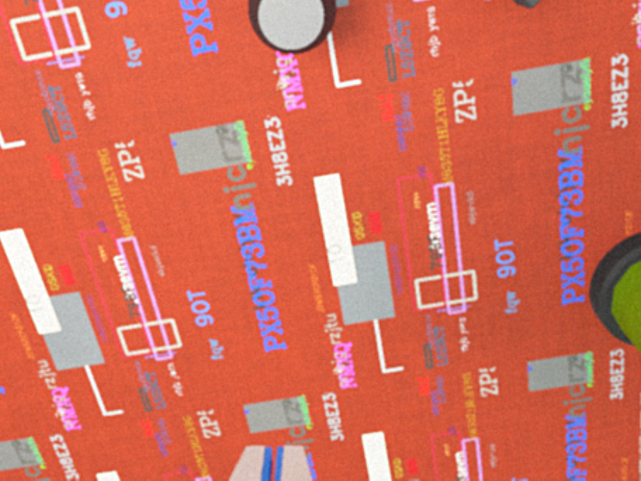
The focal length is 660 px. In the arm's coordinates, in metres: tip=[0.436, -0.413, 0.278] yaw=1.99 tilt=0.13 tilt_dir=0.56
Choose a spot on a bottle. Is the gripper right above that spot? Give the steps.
Bottle: pixel (291, 11)
Going straight down, the gripper lands at: (293, 105)
Error right in the picture ≈ 0.003 m
Error up in the picture ≈ 0.069 m
Picture right, in the arm's axes = (cos(yaw), sin(yaw)) = (cos(1.99), sin(1.99)) = (-0.407, 0.913)
Picture up, in the arm's axes = (-sin(yaw), cos(yaw)) = (-0.913, -0.407)
Move = error right * picture right + error up * picture up = 0.003 * (-0.407, 0.913) + 0.069 * (-0.913, -0.407) = (-0.064, -0.025) m
Target = tip + move = (0.436, -0.413) + (-0.064, -0.025) = (0.372, -0.438) m
Distance to move = sqrt((-0.064)^2 + (-0.025)^2) = 0.069 m
Lined up (within 0.02 m)? 0.069 >= 0.02, so no
